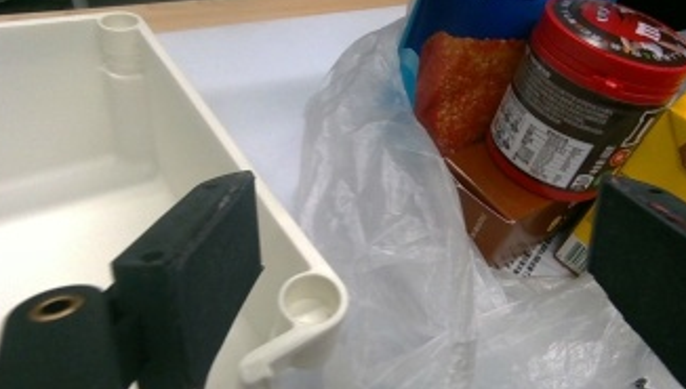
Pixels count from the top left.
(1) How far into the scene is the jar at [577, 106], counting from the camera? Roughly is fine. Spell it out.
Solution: one hundred seventy-five millimetres
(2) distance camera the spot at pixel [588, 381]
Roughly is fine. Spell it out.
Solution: one hundred sixty millimetres
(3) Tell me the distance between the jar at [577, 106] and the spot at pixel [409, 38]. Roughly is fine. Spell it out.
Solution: ninety millimetres
